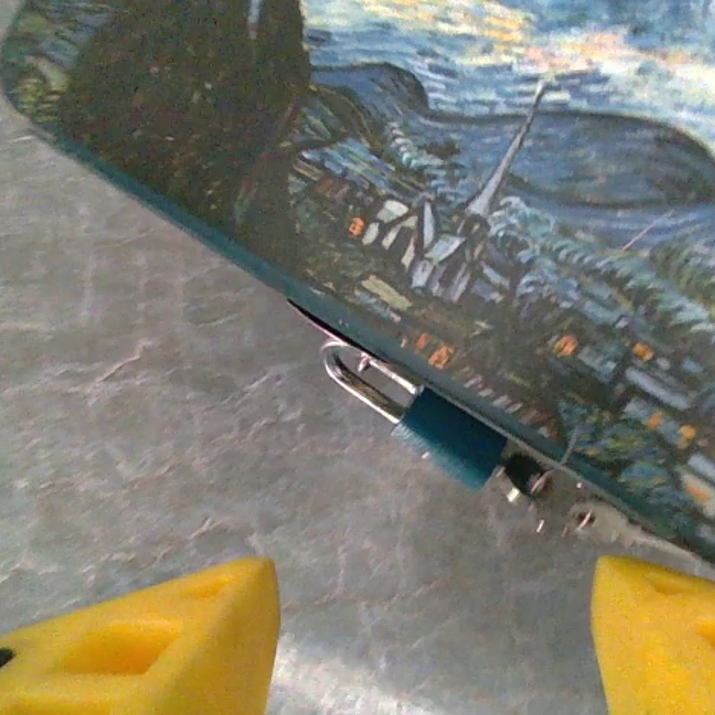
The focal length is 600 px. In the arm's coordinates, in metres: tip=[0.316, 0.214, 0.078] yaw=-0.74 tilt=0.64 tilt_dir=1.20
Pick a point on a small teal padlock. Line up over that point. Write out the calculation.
Small teal padlock: at (450, 435)
Where the gripper would land: (498, 529)
Gap right in the image ≈ -0.007 m
Gap up in the image ≈ 0.024 m
Image right, in the arm's axes = (cos(yaw), sin(yaw)) = (cos(-0.74), sin(-0.74)) = (0.738, -0.674)
Image up, in the arm's axes = (-sin(yaw), cos(yaw)) = (0.674, 0.738)
Move = gap right · image right + gap up · image up = -0.007 · (0.738, -0.674) + 0.024 · (0.674, 0.738) = (0.011, 0.022) m
Target = tip + move = (0.316, 0.214) + (0.011, 0.022) = (0.327, 0.236) m
Length of the move = √(0.011² + 0.022²) = 0.025 m
Lined up already (within 0.02 m)? 0.025 ≥ 0.02, so no
